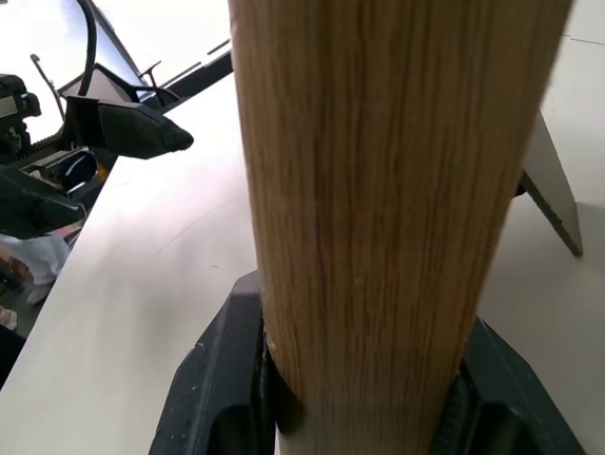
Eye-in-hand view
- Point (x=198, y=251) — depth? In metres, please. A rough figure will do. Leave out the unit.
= 0.26
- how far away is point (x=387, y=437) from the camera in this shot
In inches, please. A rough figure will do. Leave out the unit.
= 3
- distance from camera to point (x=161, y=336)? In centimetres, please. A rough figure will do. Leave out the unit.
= 21
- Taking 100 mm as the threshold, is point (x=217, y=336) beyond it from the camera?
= no
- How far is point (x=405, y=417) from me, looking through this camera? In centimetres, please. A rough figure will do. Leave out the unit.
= 6
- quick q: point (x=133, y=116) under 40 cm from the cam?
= yes
